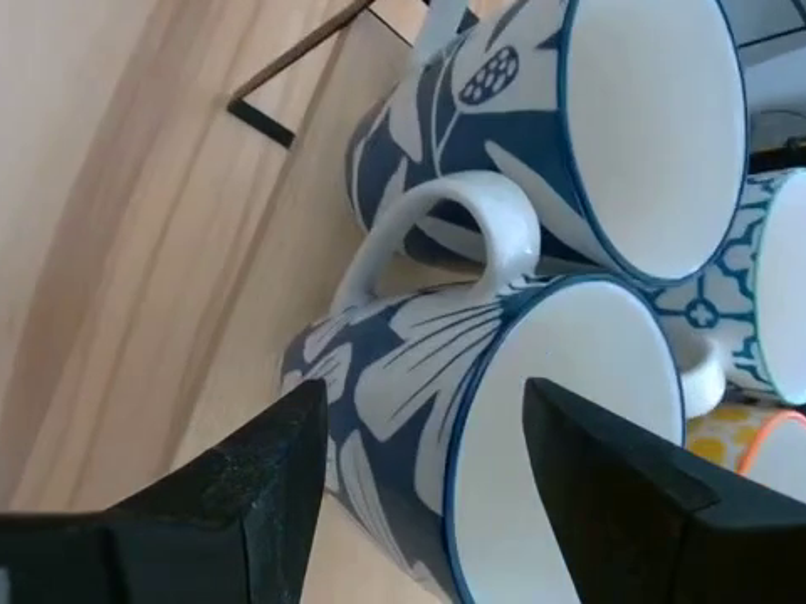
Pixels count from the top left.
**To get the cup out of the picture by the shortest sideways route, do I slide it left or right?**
Right.

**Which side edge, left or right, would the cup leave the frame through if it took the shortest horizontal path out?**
Right.

